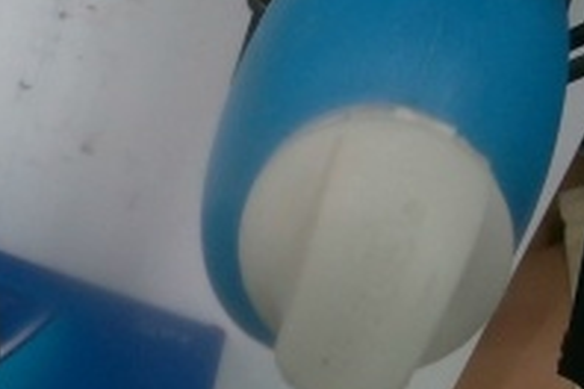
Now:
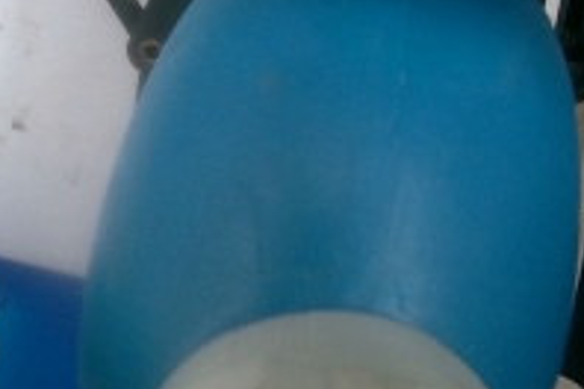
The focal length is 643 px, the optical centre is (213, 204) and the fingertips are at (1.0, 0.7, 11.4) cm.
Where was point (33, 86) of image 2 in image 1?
[104, 114]
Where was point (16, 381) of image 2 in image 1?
[70, 383]
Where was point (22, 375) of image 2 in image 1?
[75, 379]
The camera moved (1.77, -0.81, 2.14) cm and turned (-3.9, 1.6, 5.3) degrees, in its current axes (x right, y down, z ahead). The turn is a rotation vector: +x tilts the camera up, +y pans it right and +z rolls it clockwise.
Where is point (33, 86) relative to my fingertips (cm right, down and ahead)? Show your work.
Match in image 1: (104, 114)
Lens distortion: small
Without the rotation = (104, 114) rotated by (3.9, -1.6, -5.3) degrees = (74, 80)
Parallax in x = 74 - 33 = 41 px
Pixels from centre = 74 - 213 = -139 px
Depth = (focal length × move right - pixels from centre × move ahead) / parallax = (643 × 1.77 - (-139) × 2.14) / 41 = (1138.11 - (-297.46)) / 41 = 1435.57 / 41 = 35.0 cm
Right of the camera = (x - centre x) × depth / focal length = (33 - 213) × 35.0 / 643 = -9.8 cm
Down from the camera = (y - centre y) × depth / focal length = (86 - 204) × 35.0 / 643 = -6.4 cm
From the fingertips = (right, down, depth) - fingertips = (-9.8, -6.4, 35.0) - (1.0, 0.7, 11.4) = (-10.8, -7.1, 23.6) cm
Between the fingers? no
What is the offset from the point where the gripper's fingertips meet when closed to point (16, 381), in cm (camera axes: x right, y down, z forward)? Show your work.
Match in image 1: (70, 383)
Lens distortion: small
Without the rotation = (70, 383) rotated by (3.9, -1.6, -5.3) degrees = (69, 351)
Parallax in x = 69 - 16 = 53 px
Pixels from centre = 69 - 213 = -144 px
Depth = (focal length × move right - pixels from centre × move ahead) / parallax = (643 × 1.77 - (-144) × 2.14) / 53 = (1138.11 - (-308.16)) / 53 = 1446.27 / 53 = 27.3 cm
Right of the camera = (x - centre x) × depth / focal length = (16 - 213) × 27.3 / 643 = -8.4 cm
Down from the camera = (y - centre y) × depth / focal length = (381 - 204) × 27.3 / 643 = 7.5 cm
From the fingertips = (right, down, depth) - fingertips = (-8.4, 7.5, 27.3) - (1.0, 0.7, 11.4) = (-9.4, 6.8, 15.9) cm
Between the fingers? no
